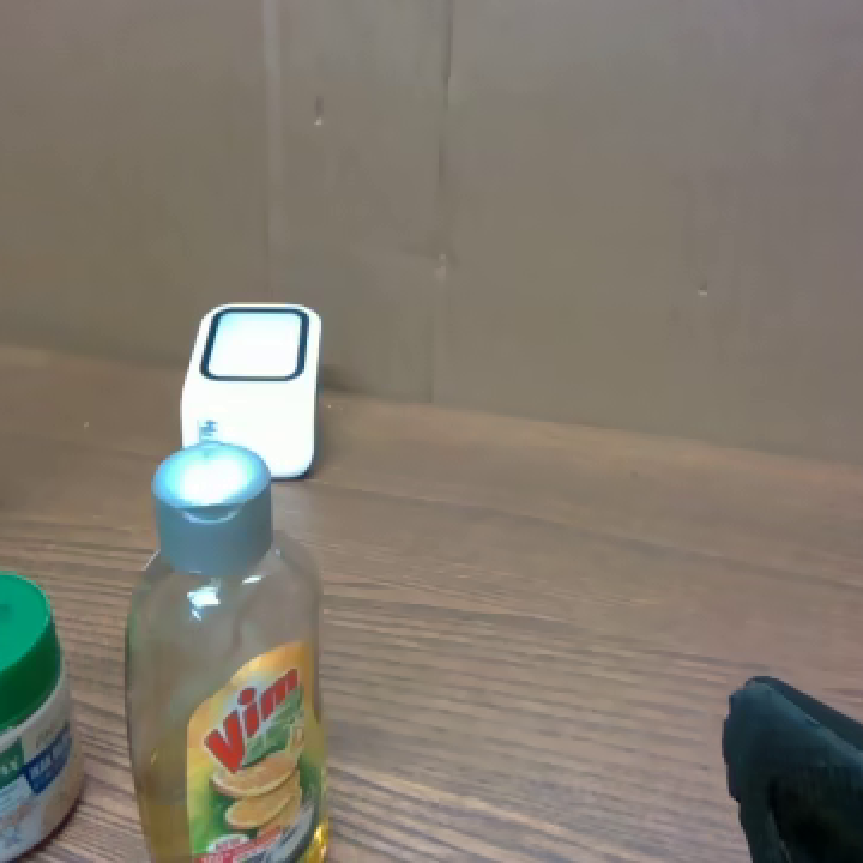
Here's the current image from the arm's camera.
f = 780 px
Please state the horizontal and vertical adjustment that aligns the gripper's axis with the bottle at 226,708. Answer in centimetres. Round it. 4 to the left, 9 down
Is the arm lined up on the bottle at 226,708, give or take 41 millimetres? no
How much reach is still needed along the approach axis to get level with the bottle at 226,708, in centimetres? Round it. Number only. 9
